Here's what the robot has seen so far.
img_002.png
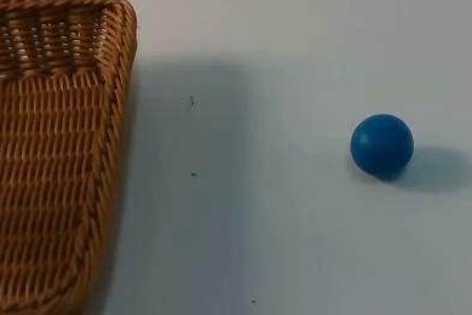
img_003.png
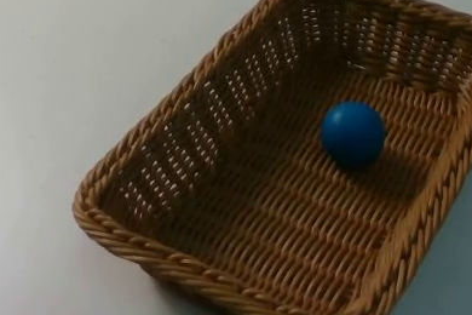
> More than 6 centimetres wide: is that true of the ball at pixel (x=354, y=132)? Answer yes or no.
no
